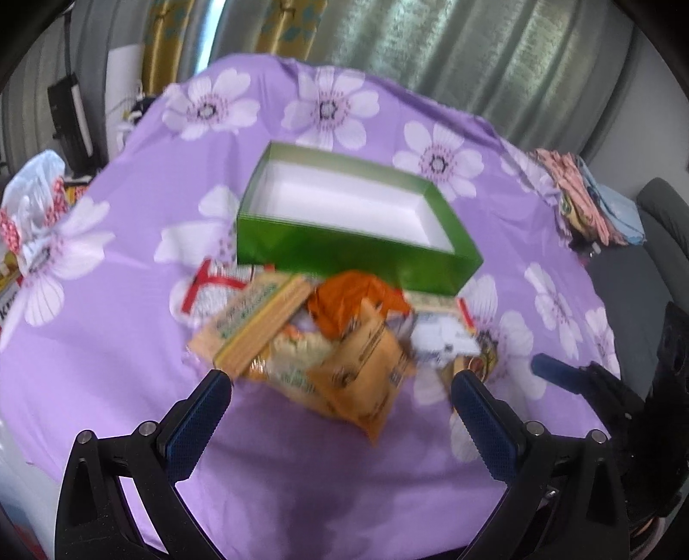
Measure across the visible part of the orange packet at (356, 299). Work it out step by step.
Real span: about 7.4 cm
Endpoints: (311, 316), (392, 287)
Apparent span = sqrt((392 - 311)^2 + (316 - 287)^2) = 86 px
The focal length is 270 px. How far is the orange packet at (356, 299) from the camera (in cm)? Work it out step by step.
Distance = focal length * real span / apparent span = 270 * 7.4 / 86 = 23.2 cm
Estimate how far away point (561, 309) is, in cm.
43.5
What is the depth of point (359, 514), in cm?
14.2
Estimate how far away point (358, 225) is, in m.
0.366
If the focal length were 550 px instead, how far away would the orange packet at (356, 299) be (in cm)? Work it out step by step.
Distance = focal length * real span / apparent span = 550 * 7.4 / 86 = 47.3 cm
